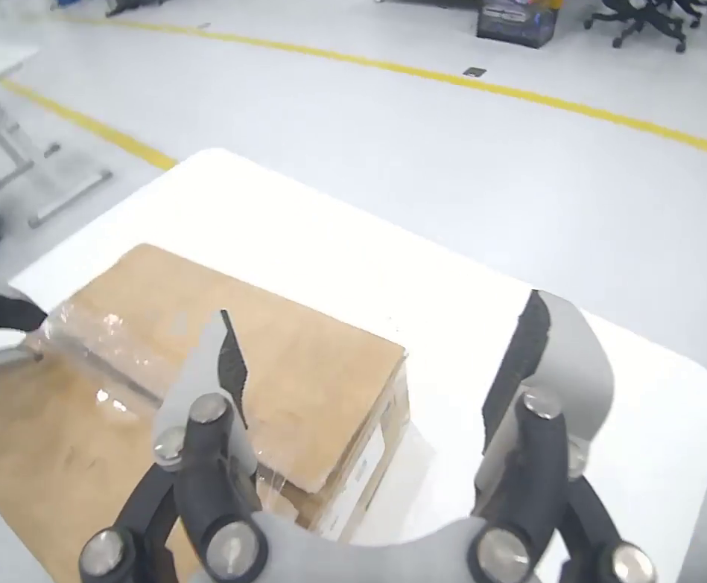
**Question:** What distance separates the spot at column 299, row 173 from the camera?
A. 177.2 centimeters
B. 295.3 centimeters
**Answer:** A

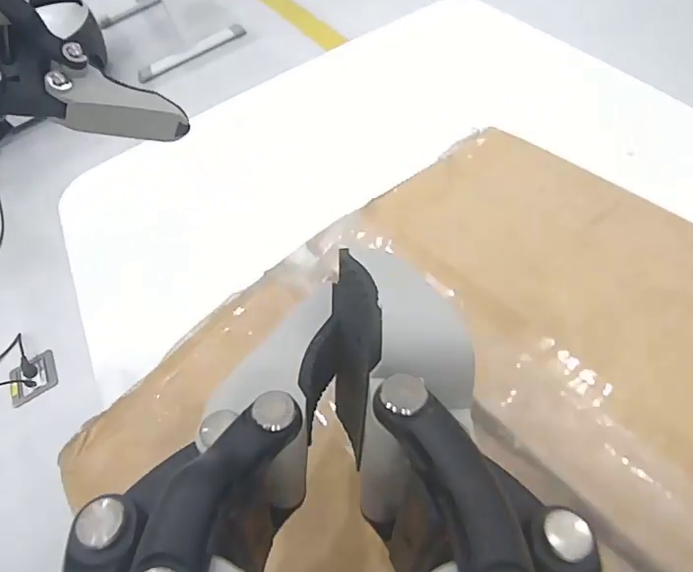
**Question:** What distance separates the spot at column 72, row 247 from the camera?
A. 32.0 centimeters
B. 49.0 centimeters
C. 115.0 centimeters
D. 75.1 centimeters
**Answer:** B

